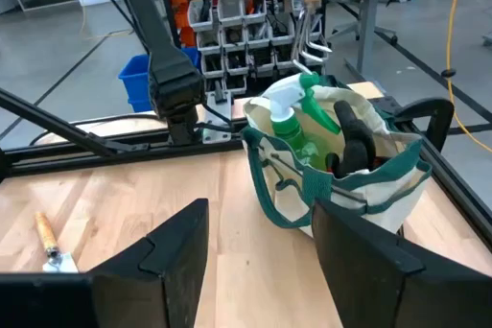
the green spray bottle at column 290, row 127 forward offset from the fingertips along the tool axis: 9.7in
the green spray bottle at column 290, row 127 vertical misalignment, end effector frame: 1.4in down
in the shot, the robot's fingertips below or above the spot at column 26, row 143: below
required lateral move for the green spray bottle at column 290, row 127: right
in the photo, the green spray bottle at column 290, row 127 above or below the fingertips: above
